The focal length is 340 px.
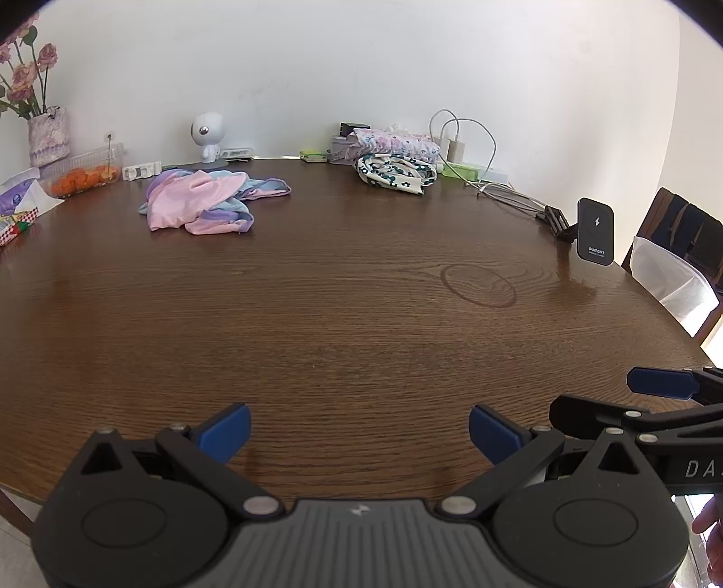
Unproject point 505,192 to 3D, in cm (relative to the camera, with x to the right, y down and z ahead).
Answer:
(33.4, -31.2, 68.5)

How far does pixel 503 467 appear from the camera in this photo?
0.228ft

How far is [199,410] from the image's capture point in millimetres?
168

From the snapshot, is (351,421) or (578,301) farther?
(578,301)

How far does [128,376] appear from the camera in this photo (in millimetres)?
177

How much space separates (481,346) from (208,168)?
67.7 cm

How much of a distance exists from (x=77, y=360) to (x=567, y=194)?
1159 mm

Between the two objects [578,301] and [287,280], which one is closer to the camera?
[287,280]

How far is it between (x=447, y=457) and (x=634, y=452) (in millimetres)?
107

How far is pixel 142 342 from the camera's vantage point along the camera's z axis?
202mm

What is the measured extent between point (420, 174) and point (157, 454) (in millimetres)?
602

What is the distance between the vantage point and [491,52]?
58.6 centimetres

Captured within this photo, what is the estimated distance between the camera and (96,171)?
544mm

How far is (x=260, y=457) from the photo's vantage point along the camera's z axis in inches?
5.98

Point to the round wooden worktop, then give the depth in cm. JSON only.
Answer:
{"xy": [362, 317], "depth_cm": 24.9}

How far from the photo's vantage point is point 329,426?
0.171 meters

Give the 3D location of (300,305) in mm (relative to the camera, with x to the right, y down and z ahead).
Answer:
(-46, -17, 253)

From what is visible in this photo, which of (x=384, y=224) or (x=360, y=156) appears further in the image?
(x=360, y=156)
